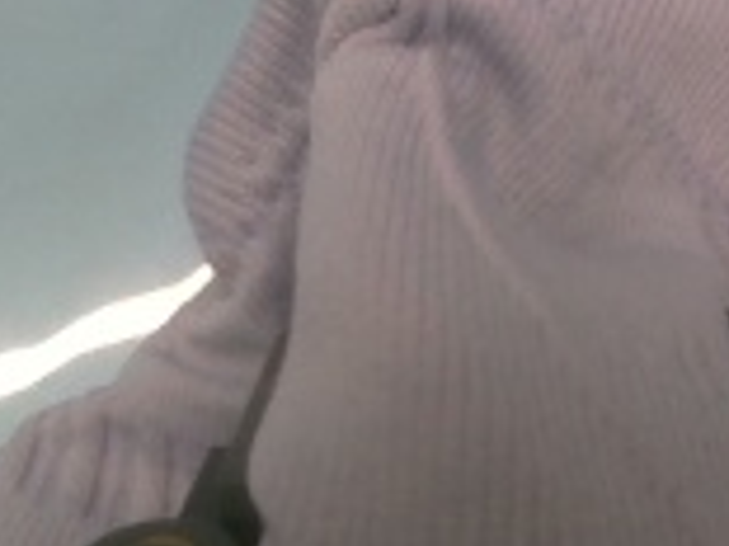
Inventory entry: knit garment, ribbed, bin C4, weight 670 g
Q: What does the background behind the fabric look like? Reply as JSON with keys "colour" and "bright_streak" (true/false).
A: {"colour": "pale blue-green", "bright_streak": true}
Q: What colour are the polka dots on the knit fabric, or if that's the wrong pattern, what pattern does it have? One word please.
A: Ribbed
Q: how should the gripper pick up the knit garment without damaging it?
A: Pinch a raised fold gently and lift slowly so the knit doesn't stretch or snag.
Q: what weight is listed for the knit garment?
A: The listed weight is 670 g.
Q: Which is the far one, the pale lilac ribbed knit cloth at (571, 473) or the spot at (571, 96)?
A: The spot at (571, 96)
